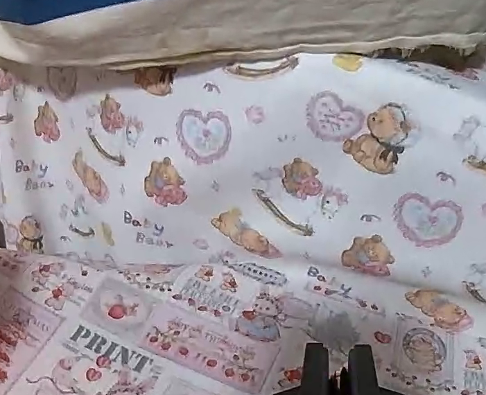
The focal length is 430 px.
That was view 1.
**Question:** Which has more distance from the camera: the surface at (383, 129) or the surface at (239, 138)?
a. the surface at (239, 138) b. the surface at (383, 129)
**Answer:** a. the surface at (239, 138)

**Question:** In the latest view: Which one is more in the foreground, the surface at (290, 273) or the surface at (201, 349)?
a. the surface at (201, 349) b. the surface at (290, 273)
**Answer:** a. the surface at (201, 349)

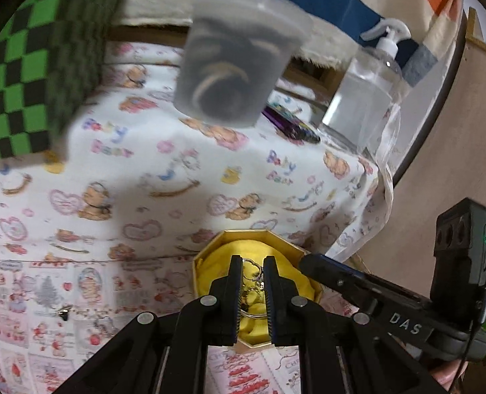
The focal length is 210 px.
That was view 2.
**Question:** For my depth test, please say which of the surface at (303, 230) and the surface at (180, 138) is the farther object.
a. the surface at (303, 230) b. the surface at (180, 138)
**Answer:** a. the surface at (303, 230)

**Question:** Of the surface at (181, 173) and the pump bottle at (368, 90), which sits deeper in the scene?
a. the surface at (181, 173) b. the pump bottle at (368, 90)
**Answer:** b. the pump bottle at (368, 90)

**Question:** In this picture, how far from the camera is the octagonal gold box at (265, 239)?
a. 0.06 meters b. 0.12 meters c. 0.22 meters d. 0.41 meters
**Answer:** c. 0.22 meters

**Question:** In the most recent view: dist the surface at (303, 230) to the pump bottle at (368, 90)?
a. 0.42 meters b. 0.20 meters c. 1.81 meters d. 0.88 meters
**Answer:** b. 0.20 meters

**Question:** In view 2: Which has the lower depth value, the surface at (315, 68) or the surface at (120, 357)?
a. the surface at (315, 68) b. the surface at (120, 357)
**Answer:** b. the surface at (120, 357)

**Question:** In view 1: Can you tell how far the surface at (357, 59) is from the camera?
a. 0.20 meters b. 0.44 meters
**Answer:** a. 0.20 meters

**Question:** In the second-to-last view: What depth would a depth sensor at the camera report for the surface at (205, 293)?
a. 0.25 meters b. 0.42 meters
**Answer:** a. 0.25 meters

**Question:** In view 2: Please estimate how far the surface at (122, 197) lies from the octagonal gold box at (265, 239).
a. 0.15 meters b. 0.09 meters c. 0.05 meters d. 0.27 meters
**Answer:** a. 0.15 meters

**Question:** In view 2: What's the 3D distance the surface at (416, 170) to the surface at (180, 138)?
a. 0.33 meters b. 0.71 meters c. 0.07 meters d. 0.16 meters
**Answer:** a. 0.33 meters

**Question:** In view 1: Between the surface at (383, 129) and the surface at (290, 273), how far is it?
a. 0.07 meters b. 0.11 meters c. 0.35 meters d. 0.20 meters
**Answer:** b. 0.11 meters

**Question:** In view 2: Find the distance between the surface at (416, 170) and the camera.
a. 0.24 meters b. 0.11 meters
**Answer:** a. 0.24 meters

